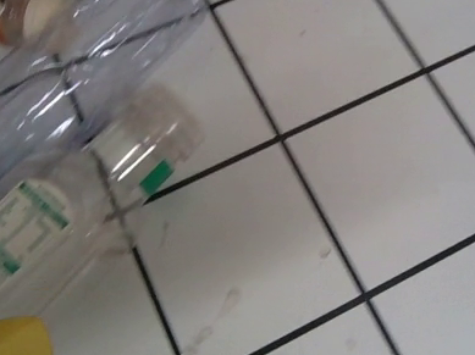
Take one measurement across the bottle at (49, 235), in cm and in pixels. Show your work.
Physical span ≈ 5.5 cm
Opposite edges: (3, 182), (80, 270)
Span in the image = √((80 − 3)² + (270 − 182)²) = 117 px
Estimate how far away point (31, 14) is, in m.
0.269
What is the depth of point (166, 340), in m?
0.246
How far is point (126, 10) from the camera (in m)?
0.283
